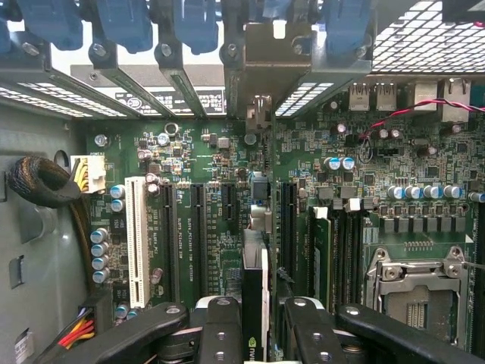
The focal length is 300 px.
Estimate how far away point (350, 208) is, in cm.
19.0
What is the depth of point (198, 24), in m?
0.081
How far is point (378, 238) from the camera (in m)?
0.212
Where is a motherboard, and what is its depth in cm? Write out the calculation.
Pixel: (366, 220)
Endpoints: (91, 197), (476, 226)
Size in the image = √((476 - 91)² + (226 - 197)²) = 386 px
Actual size ≈ 27.4 cm
Depth = focal length × actual size / size in the image = 300 × 27.4 / 386 = 21.3 cm
